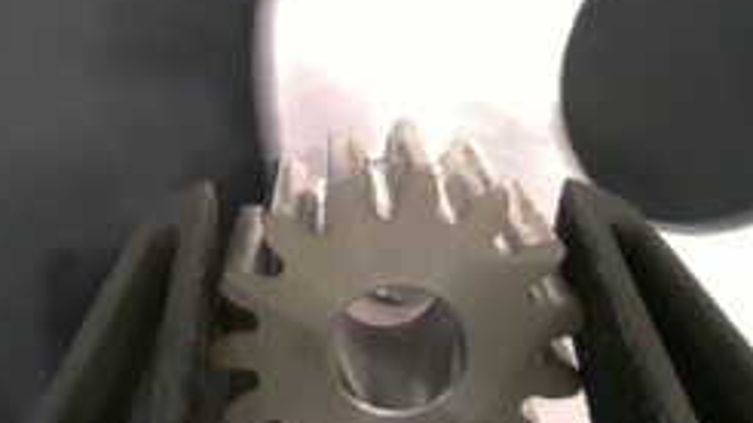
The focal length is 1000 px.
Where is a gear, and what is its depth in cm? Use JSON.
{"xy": [390, 271], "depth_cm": 10.7}
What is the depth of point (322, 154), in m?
0.157
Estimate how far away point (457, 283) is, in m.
0.107
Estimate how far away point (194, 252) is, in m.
0.103
